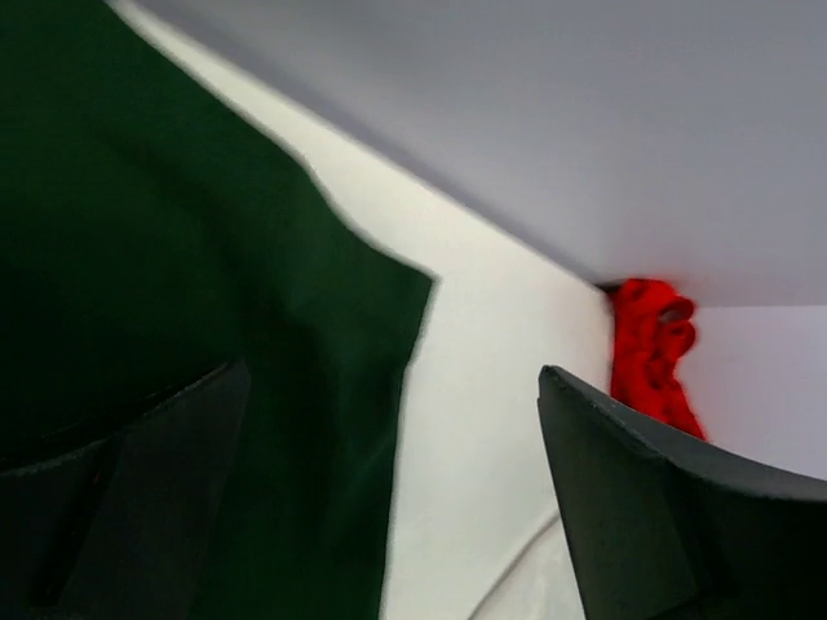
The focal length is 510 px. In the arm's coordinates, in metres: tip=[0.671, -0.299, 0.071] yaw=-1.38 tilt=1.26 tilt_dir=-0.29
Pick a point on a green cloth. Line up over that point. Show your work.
Green cloth: at (171, 248)
Going straight down, the gripper lands at: (292, 372)
Gap right in the image ≈ -0.048 m
Gap up in the image ≈ 0.033 m
Image right, in the arm's axes = (cos(yaw), sin(yaw)) = (cos(-1.38), sin(-1.38)) = (0.190, -0.982)
Image up, in the arm's axes = (-sin(yaw), cos(yaw)) = (0.982, 0.190)
Move = gap right × image right + gap up × image up = -0.048 × (0.190, -0.982) + 0.033 × (0.982, 0.190) = (0.023, 0.053) m
New position = tip + move = (0.671, -0.299) + (0.023, 0.053) = (0.694, -0.246) m
Distance to move = √(0.023² + 0.053²) = 0.058 m
Already lined up (within 0.02 m)? 0.058 ≥ 0.02, so no
